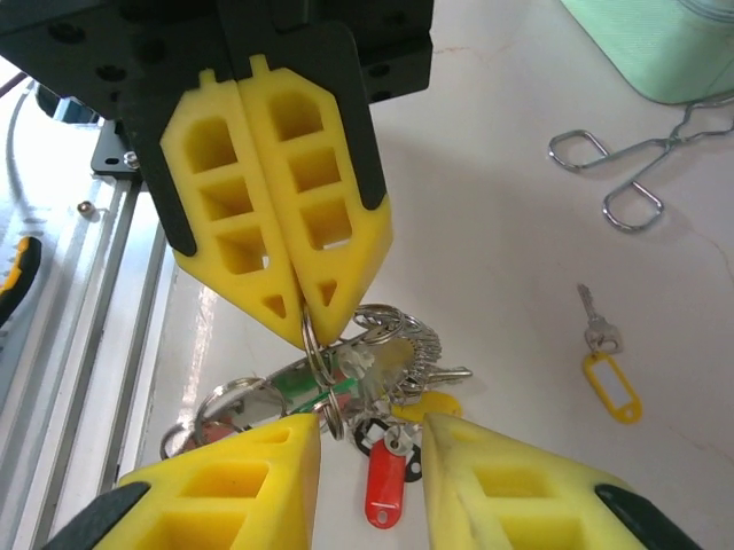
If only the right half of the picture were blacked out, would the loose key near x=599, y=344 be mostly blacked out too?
yes
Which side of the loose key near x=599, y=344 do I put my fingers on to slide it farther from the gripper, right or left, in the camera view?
left
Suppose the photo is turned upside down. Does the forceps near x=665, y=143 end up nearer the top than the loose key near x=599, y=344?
no
